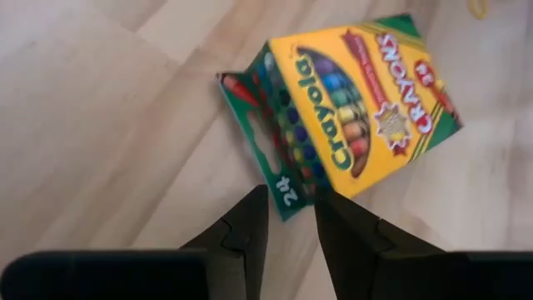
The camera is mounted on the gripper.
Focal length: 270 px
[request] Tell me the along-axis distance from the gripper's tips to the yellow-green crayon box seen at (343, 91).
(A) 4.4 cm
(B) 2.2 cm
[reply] B
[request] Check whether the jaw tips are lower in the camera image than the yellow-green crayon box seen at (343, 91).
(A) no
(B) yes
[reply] B
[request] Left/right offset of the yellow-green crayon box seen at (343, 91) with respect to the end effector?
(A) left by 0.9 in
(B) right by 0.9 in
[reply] B
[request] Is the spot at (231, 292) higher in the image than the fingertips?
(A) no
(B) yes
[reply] A
